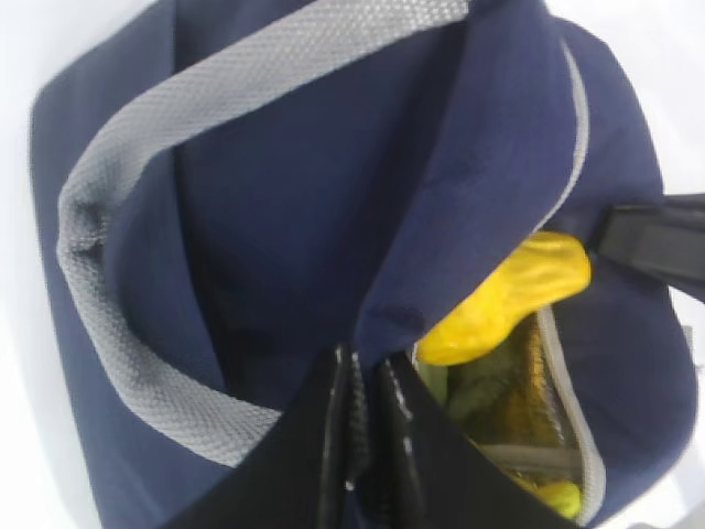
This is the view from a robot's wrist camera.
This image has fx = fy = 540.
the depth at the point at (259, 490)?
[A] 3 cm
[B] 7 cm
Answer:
B
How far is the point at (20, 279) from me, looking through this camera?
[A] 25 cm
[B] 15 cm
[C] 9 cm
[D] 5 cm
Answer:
A
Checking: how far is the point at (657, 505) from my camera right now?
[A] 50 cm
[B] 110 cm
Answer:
A
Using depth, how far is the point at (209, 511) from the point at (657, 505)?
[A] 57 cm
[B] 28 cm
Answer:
A
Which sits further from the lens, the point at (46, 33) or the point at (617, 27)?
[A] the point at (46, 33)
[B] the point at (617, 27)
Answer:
B
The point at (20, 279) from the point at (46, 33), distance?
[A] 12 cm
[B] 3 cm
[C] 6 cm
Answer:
A
